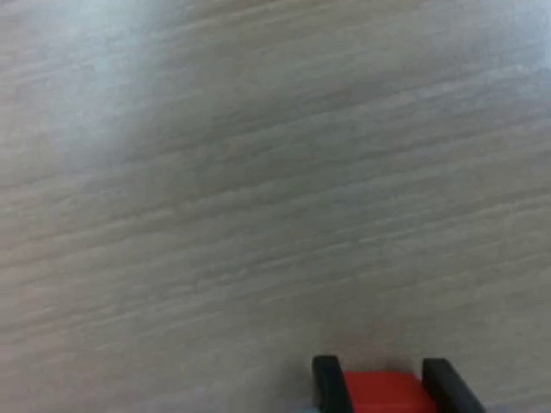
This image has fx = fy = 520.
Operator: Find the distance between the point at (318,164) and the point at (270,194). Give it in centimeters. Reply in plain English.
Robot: Close to 1.8 cm.
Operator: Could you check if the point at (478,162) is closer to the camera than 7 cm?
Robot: no
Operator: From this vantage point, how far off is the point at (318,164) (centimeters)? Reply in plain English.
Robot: Roughly 16.6 cm.
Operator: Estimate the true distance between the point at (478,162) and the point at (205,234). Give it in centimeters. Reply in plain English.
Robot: Just about 8.9 cm.
